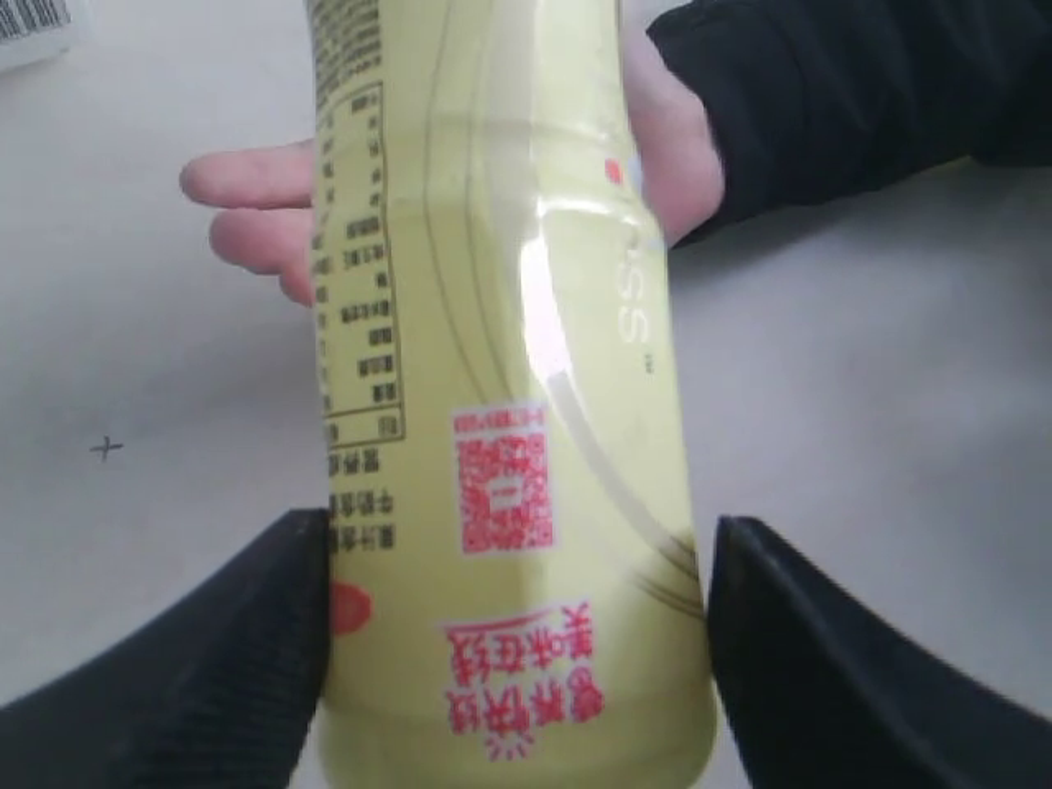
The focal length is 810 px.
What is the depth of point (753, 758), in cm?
10.2
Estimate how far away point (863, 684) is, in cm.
7.6
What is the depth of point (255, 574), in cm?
9.4
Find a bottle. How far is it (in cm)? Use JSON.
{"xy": [520, 617], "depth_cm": 10.0}
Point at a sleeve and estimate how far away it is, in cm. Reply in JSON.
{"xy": [834, 99], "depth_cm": 31.3}
